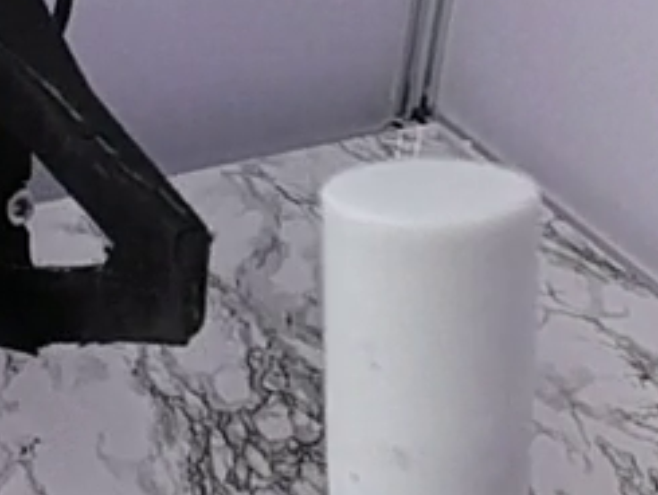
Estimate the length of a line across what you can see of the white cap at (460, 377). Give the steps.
True size ~ 1.5 cm
Edge pixels: (326, 377), (533, 377)
Size in the image = 533 - 326 = 207 px
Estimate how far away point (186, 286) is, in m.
0.11
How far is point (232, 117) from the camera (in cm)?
88.1
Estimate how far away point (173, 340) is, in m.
0.11
